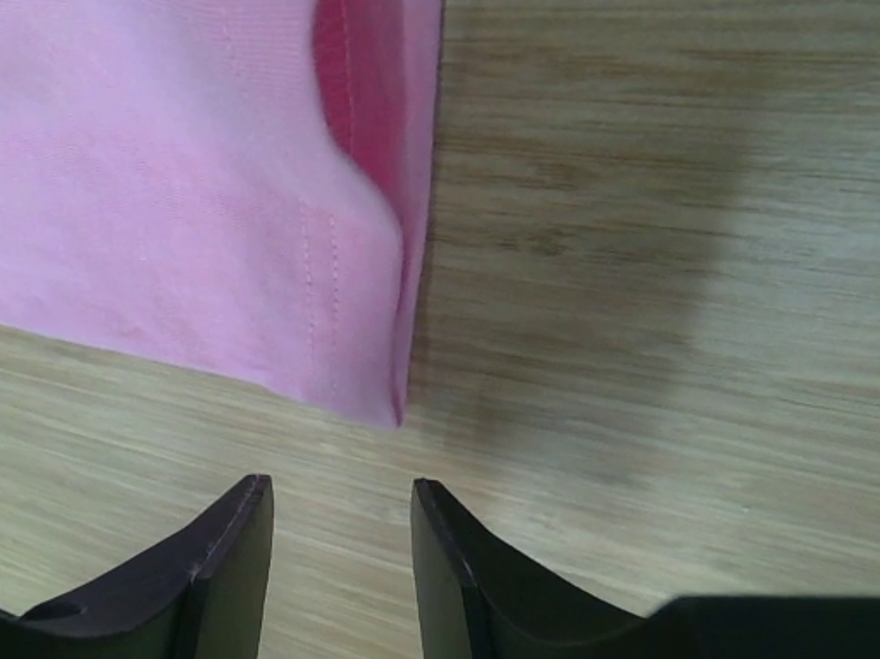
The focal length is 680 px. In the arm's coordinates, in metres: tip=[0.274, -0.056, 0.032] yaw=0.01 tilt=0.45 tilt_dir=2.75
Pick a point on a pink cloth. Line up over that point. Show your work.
Pink cloth: pixel (181, 179)
Going straight down, the gripper lands at: (374, 429)
Gap right in the image ≈ -0.044 m
Gap up in the image ≈ 0.055 m
Image right, in the arm's axes = (cos(yaw), sin(yaw)) = (cos(0.01), sin(0.01)) = (1.000, 0.010)
Image up, in the arm's axes = (-sin(yaw), cos(yaw)) = (-0.010, 1.000)
Move = gap right × image right + gap up × image up = -0.044 × (1.000, 0.010) + 0.055 × (-0.010, 1.000) = (-0.045, 0.055) m
New position = tip + move = (0.274, -0.056) + (-0.045, 0.055) = (0.229, -0.001) m
Length of the move = √((-0.045)² + 0.055²) = 0.071 m
Lined up to begin with (within 0.02 m)? 0.071 ≥ 0.02, so no
